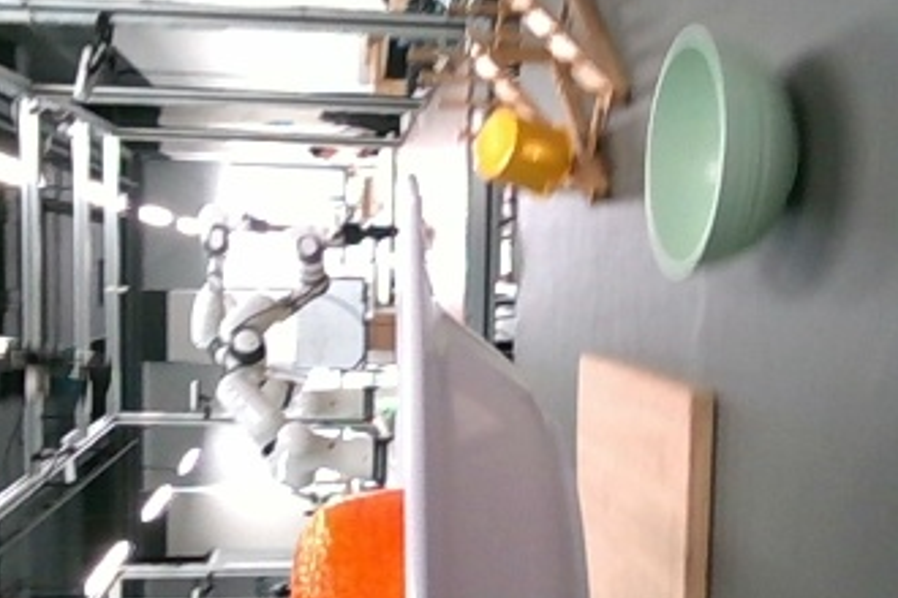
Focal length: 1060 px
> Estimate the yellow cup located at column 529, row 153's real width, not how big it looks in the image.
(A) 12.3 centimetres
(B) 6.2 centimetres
B
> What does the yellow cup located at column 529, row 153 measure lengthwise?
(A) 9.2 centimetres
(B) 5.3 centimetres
A
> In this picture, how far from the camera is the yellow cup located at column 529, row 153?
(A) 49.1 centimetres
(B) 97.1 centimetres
B
